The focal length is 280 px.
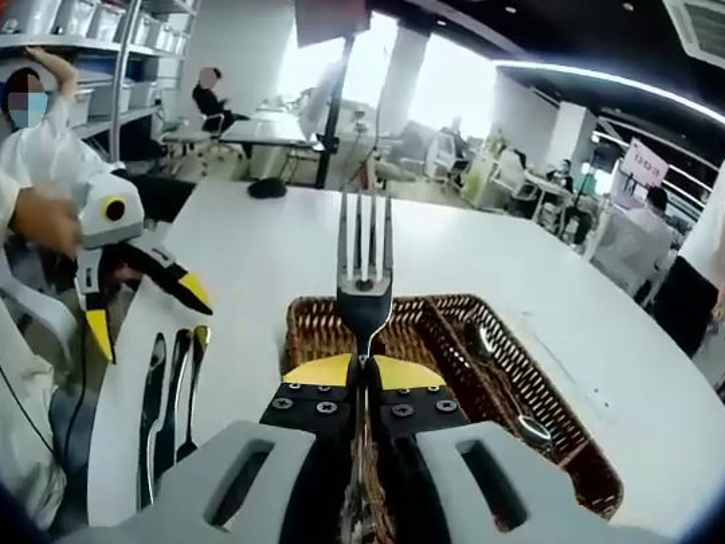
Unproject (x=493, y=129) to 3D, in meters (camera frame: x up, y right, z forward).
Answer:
(2.511, 2.418, 4.296)

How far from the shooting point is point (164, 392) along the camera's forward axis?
0.643 ft

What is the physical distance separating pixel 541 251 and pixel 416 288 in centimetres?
54.4

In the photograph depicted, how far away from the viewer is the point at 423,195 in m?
3.24

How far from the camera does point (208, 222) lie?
450mm

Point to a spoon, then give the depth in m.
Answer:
(533, 430), 0.211 m

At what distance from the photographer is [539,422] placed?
24.4cm

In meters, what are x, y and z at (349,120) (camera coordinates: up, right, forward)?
(1.272, -0.105, 2.148)

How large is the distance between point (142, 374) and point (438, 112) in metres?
4.85

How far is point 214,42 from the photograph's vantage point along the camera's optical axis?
2743 millimetres

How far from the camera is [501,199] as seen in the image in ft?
11.19

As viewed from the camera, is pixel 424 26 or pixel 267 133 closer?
pixel 267 133

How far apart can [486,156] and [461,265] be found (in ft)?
12.34

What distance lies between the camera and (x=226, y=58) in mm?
2960

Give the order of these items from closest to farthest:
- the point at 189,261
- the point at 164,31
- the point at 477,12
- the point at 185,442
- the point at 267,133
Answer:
the point at 185,442 < the point at 189,261 < the point at 267,133 < the point at 164,31 < the point at 477,12

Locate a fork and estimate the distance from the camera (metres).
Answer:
(365, 305), 0.126 metres

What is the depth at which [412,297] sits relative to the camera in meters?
0.33

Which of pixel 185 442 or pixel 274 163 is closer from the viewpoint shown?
pixel 185 442

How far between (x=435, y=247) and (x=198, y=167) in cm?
307.2
